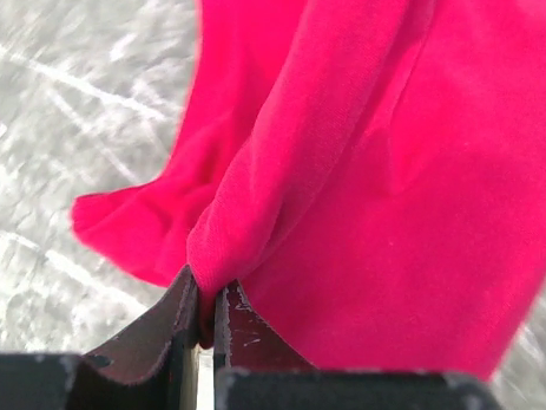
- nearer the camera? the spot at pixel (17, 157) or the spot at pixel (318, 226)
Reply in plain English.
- The spot at pixel (318, 226) is closer to the camera.
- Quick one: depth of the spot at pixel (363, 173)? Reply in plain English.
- Its depth is about 8.6 inches.
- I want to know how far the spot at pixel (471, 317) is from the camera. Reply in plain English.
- 8.3 inches.
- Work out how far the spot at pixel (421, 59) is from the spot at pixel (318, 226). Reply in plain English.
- The distance is about 3.6 inches.
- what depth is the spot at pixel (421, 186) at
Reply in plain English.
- 8.6 inches from the camera.
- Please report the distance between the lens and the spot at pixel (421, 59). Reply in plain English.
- Maybe 8.7 inches.
